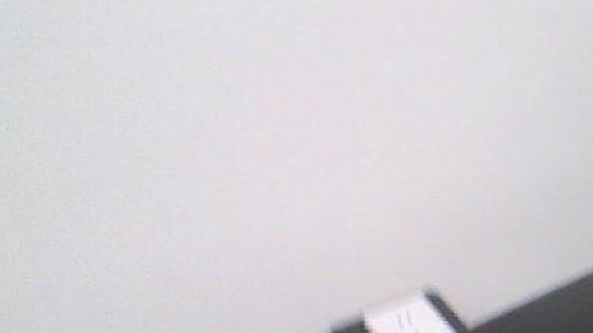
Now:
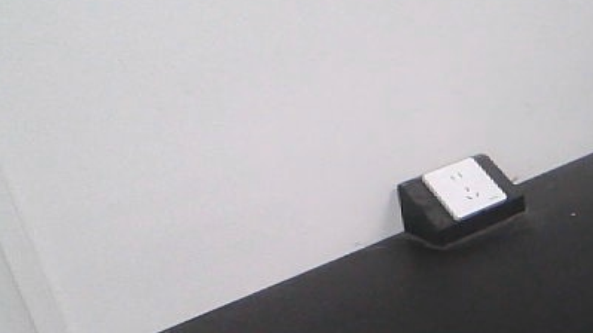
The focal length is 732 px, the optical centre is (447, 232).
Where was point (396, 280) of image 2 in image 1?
out of view
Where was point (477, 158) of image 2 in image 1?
[426, 291]
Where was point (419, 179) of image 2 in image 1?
[358, 319]
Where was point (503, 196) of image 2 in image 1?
out of view
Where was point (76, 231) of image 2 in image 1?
out of view
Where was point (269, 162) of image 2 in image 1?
[167, 298]
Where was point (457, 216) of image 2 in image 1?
out of view
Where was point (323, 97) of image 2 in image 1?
[245, 216]
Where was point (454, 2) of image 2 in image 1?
[408, 112]
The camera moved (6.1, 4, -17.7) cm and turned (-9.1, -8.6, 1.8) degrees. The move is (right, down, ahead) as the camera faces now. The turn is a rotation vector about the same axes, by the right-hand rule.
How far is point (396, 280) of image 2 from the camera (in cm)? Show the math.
Match in image 1: out of view, so can't triangulate
Depth ≈ 87.1 cm
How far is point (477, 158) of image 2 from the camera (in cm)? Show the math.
Match in image 1: (426, 291)
Lens distortion: small
Corrected for the turn = (426, 291) rotated by (9.1, 8.6, -1.8) degrees = (537, 173)
Parallax in x = 537 − 477 = 60 px
Pixels from centre = 537 − 447 = 90 px
Depth = (focal length × move right − pixels from centre × move ahead) / parallax = (732 × 6.1 − 90 × (-17.7)) / 60 = (4465.2 − (-1593)) / 60 = 6058.2 / 60 = 101.0 cm
